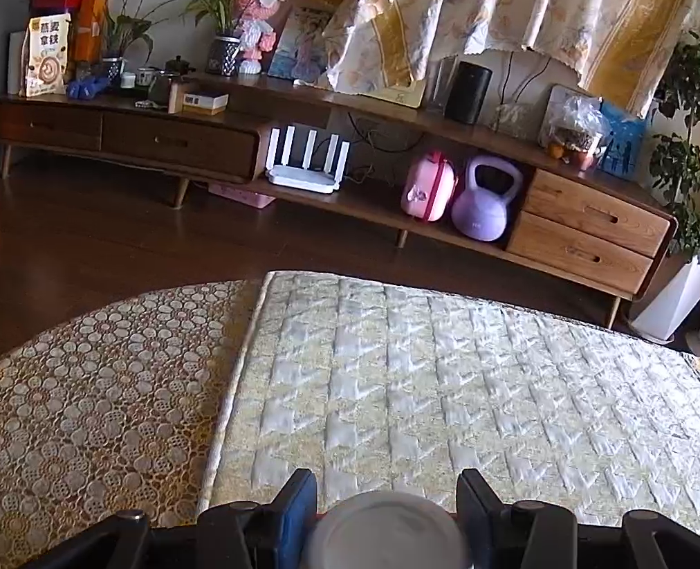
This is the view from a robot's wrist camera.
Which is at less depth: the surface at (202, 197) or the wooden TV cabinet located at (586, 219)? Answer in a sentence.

Between the surface at (202, 197) and the wooden TV cabinet located at (586, 219), the one closer to the camera is the wooden TV cabinet located at (586, 219).

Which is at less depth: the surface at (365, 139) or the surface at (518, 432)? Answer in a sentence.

Between the surface at (365, 139) and the surface at (518, 432), the one closer to the camera is the surface at (518, 432).

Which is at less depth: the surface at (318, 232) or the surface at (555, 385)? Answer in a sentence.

Between the surface at (318, 232) and the surface at (555, 385), the one closer to the camera is the surface at (555, 385).

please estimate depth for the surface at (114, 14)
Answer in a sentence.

The camera's distance to the surface at (114, 14) comes out to 5.6ft.

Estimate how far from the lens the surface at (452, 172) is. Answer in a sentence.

The surface at (452, 172) sits 5.2ft from the camera.

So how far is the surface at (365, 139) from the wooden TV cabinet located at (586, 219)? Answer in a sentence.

The distance from the surface at (365, 139) to the wooden TV cabinet located at (586, 219) is 2.7ft.

